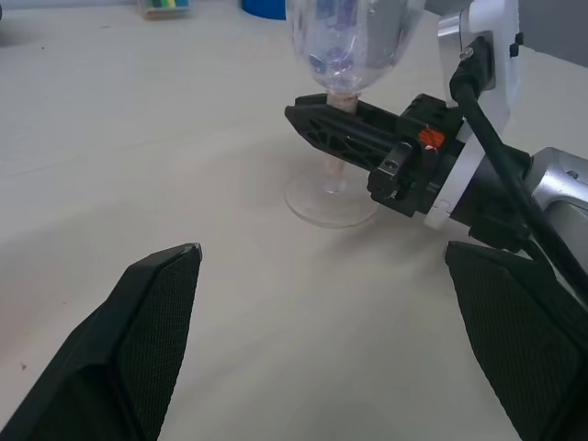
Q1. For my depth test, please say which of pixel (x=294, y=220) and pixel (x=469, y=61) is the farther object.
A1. pixel (x=294, y=220)

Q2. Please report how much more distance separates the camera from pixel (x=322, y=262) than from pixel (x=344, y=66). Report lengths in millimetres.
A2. 42

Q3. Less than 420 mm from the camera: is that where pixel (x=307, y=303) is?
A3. Yes

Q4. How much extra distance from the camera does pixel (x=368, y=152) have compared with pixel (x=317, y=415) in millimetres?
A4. 48

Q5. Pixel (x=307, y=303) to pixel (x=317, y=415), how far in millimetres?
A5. 58

